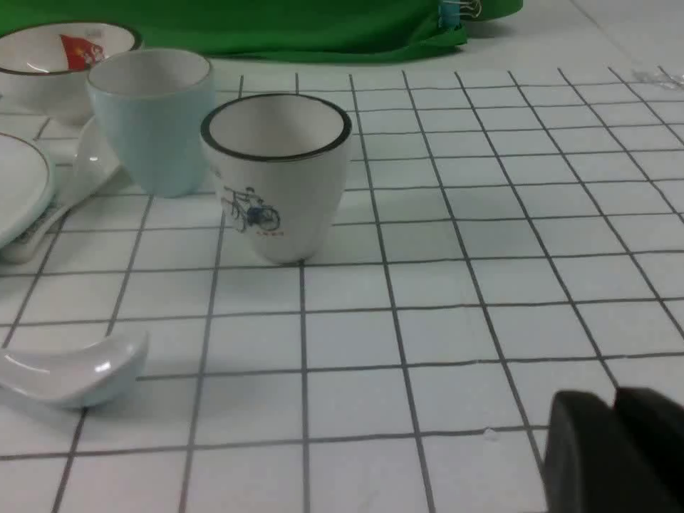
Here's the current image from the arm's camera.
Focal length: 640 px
the spot at (234, 208) z distance from camera: 13.1 inches.
real distance the spot at (620, 229) to the spoon at (38, 370): 12.8 inches.
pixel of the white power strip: No white power strip visible.
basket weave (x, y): Can't see any basket weave.
